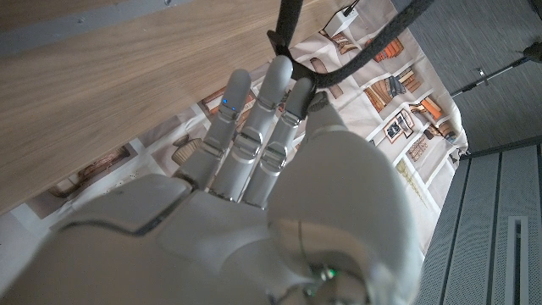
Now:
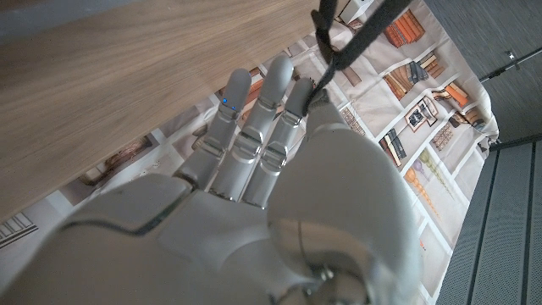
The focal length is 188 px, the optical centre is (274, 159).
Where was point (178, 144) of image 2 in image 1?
[157, 154]
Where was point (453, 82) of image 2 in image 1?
[428, 97]
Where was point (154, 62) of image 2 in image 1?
[130, 78]
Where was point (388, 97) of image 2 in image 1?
[368, 110]
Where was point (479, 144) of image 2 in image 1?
[451, 155]
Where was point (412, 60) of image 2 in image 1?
[391, 75]
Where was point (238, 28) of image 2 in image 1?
[219, 44]
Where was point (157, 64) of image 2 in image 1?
[133, 80]
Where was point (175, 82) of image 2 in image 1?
[154, 95]
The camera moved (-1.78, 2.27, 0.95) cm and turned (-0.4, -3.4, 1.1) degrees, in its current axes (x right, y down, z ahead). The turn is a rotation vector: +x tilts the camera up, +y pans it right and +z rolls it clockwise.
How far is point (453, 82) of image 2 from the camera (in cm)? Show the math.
In image 1: (428, 97)
Lens distortion: small, but non-square pixels can throw off triangulation
Depth ≈ 83.5 cm
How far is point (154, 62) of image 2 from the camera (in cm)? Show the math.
In image 1: (130, 78)
Lens distortion: small, but non-square pixels can throw off triangulation
Depth ≈ 25.6 cm
